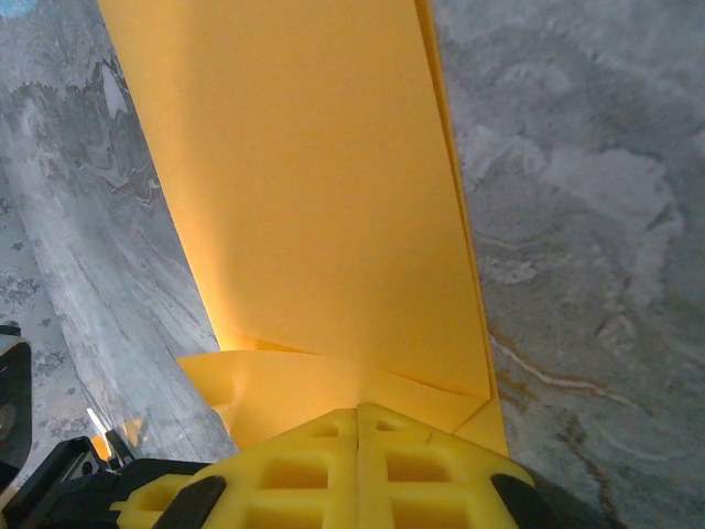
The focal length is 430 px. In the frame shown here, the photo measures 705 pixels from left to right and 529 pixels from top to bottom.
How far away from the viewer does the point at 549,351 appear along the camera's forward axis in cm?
5.7

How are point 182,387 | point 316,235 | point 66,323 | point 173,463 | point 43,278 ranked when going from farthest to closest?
point 43,278
point 66,323
point 182,387
point 173,463
point 316,235

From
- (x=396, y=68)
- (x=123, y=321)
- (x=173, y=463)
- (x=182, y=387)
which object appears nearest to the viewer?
(x=396, y=68)

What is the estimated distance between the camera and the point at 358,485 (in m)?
0.062

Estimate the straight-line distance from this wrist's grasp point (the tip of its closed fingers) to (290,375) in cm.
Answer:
2.7

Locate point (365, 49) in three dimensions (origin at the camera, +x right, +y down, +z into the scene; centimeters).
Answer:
(0.2, -3.2, 6.3)

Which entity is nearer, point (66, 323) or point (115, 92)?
point (115, 92)

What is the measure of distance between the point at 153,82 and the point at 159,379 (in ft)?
0.561

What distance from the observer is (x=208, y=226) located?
0.403 ft

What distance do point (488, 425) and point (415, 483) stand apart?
1.6 cm

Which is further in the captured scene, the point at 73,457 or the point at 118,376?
the point at 118,376

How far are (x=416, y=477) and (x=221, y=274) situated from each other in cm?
8.1

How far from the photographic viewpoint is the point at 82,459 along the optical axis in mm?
164

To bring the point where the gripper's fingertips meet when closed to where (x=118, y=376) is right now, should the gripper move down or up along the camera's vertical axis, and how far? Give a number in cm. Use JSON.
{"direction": "down", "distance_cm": 5.5}

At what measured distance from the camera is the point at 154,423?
289 millimetres

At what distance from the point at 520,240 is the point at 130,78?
132mm

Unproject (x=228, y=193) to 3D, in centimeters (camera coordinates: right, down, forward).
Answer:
(-3.2, -1.8, 10.8)

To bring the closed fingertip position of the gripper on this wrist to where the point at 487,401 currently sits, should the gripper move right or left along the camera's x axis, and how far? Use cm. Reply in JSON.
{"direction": "right", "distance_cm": 2.0}

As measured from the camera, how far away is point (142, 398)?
29.2cm

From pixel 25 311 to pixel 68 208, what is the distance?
1.442ft

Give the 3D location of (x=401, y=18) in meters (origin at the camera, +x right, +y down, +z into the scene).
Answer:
(0.006, -0.033, 0.058)

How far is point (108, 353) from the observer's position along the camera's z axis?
344mm

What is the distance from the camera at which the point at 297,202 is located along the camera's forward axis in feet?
0.287

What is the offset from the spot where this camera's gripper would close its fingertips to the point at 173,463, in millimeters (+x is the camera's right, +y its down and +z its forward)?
(-64, 33, 55)

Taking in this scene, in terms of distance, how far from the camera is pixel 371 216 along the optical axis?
73 mm

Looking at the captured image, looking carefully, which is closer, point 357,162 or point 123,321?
point 357,162

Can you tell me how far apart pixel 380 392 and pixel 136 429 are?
353 mm
